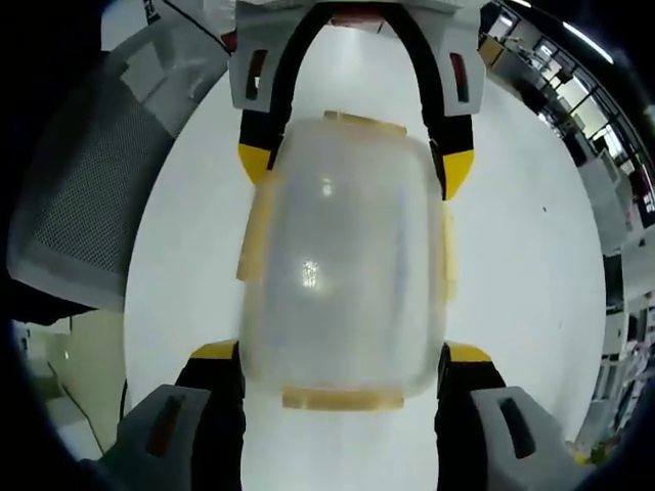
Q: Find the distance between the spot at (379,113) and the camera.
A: roughly 237 mm
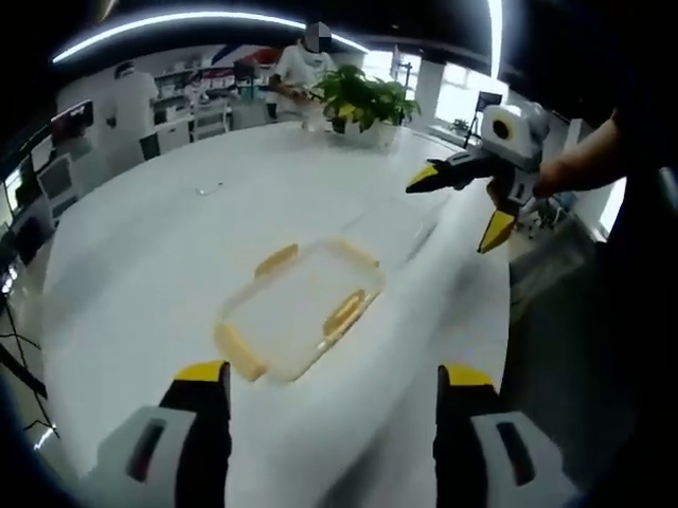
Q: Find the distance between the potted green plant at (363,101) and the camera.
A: roughly 627 mm
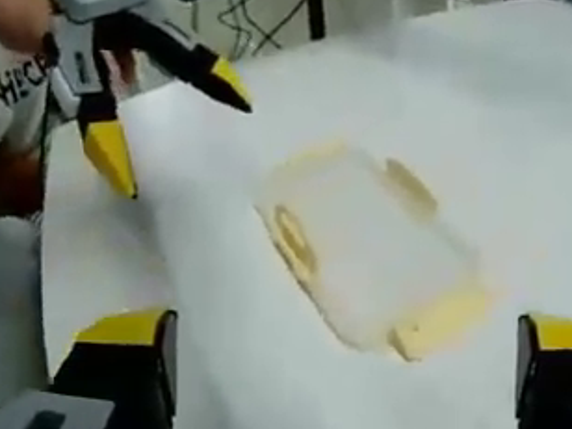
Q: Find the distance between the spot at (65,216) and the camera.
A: roughly 351 mm
